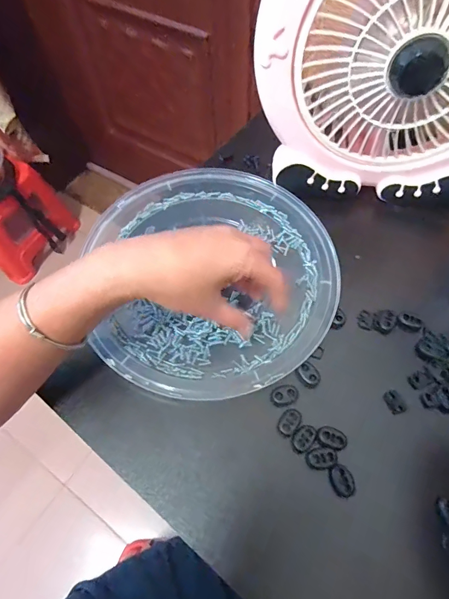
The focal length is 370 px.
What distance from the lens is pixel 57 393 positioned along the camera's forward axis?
1.000 ft

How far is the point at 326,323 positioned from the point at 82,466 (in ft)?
3.052

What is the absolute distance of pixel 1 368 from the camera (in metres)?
0.252

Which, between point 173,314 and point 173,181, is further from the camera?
point 173,181

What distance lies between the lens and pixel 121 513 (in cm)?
97.5

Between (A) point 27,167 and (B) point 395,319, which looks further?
(A) point 27,167

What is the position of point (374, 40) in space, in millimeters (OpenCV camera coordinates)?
(117, -201, 290)

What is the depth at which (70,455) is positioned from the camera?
1022mm

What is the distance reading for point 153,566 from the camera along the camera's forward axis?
0.416 m

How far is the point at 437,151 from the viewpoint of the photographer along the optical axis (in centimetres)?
36.2

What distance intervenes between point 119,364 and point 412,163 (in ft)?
1.118

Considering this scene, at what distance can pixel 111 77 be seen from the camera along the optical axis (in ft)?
4.236

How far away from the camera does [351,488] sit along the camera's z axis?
0.890 feet

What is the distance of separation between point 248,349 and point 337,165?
215 mm

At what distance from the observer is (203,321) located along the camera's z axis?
33.2 centimetres

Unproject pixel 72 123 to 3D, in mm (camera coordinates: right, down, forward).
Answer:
(-576, -666, 1407)

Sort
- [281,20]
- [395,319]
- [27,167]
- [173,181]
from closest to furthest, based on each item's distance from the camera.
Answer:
[281,20] < [395,319] < [173,181] < [27,167]

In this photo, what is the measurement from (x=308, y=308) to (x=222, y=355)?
0.089 meters

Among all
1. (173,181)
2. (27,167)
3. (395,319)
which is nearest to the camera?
(395,319)

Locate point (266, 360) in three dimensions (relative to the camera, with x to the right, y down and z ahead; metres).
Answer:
(0.035, 0.052, 0.315)

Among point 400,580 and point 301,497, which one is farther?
point 301,497

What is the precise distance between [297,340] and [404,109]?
0.729ft

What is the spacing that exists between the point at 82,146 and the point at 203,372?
55.71 inches
